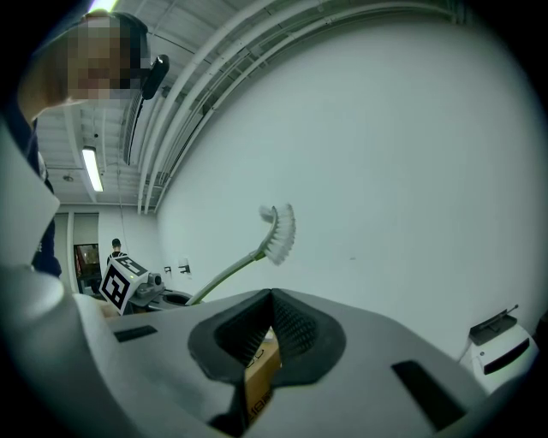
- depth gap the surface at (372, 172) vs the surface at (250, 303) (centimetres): 31.6
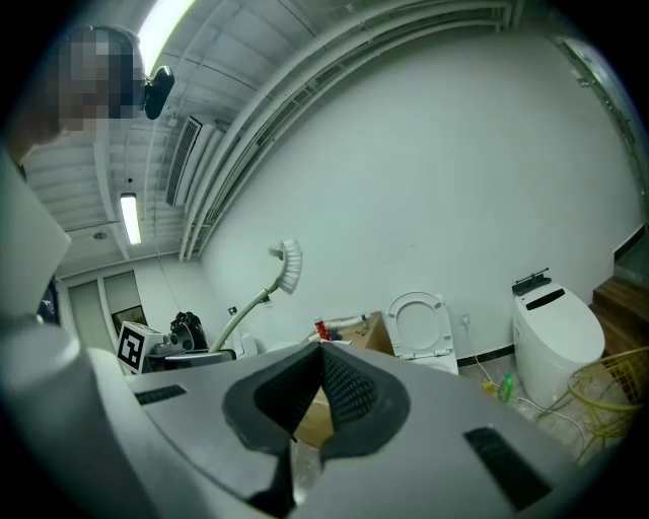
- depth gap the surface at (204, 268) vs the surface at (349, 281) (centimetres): 161.1
